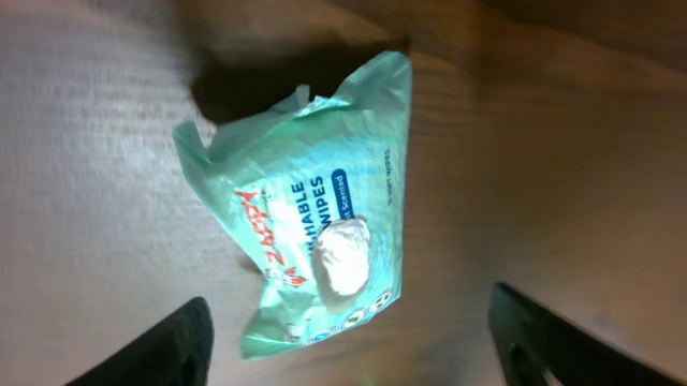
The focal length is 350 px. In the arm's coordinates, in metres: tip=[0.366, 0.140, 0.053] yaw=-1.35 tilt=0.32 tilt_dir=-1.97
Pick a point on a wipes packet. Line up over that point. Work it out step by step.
Wipes packet: pixel (312, 193)
Spot straight below the gripper: (322, 261)
Gap right in the picture ≈ -0.002 m
Gap up in the picture ≈ 0.024 m
Picture right, in the arm's axes = (cos(yaw), sin(yaw)) = (cos(-1.35), sin(-1.35)) = (0.219, -0.976)
Picture up, in the arm's axes = (-sin(yaw), cos(yaw)) = (0.976, 0.219)
Move = gap right × picture right + gap up × picture up = -0.002 × (0.219, -0.976) + 0.024 × (0.976, 0.219) = (0.023, 0.007) m
New position = tip + move = (0.366, 0.140) + (0.023, 0.007) = (0.389, 0.147) m
Length of the move = √(0.023² + 0.007²) = 0.024 m
Already lined up (within 0.02 m)? 0.024 ≥ 0.02, so no
